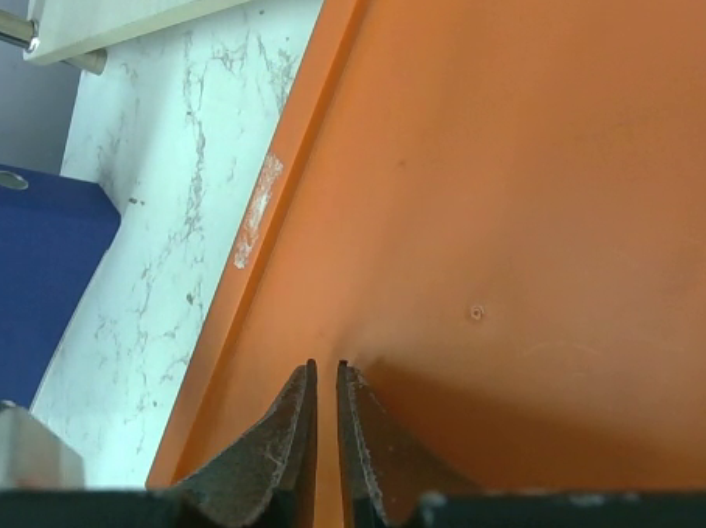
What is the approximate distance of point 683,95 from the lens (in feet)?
0.352

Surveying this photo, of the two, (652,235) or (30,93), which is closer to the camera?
(652,235)

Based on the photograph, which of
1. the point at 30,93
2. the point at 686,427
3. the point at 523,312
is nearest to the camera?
the point at 686,427

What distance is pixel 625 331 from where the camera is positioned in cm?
10.8

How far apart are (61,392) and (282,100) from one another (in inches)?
15.35

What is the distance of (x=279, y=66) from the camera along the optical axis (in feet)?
1.354

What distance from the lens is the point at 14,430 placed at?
0.140 metres

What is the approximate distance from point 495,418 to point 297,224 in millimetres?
77

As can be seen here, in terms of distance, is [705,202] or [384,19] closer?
[705,202]

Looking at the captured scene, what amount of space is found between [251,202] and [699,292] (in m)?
0.118

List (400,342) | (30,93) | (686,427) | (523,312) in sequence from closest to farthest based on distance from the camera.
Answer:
(686,427) < (523,312) < (400,342) < (30,93)

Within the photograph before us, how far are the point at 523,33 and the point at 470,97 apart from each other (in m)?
0.016

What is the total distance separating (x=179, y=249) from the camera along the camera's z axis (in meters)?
0.472

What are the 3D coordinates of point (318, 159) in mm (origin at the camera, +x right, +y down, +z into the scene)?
(-10, -28, 167)

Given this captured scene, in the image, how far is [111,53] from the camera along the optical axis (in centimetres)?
58.5

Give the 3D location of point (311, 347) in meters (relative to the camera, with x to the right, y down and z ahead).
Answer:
(-0.011, 0.022, 0.162)

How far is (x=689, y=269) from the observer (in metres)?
0.102

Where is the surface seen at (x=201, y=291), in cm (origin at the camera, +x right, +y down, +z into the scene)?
(-11.2, 2.0, 44.7)

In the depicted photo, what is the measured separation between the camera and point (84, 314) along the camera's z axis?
0.571 metres

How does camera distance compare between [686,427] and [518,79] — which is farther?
[518,79]

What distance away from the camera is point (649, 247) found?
0.351 feet

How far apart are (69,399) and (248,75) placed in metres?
0.366

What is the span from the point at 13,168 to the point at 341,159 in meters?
0.461
